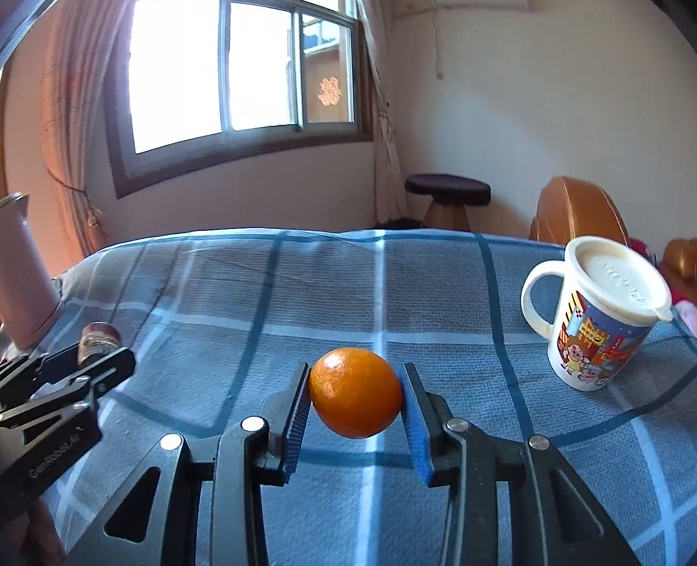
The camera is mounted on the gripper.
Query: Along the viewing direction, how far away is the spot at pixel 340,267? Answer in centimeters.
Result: 26.3 cm
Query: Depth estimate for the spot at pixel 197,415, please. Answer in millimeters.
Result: 166 mm
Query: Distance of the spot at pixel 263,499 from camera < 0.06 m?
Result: no
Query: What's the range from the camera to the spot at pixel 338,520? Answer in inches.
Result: 4.2 in
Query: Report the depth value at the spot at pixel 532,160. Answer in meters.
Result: 1.623 m
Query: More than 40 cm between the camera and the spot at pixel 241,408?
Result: no
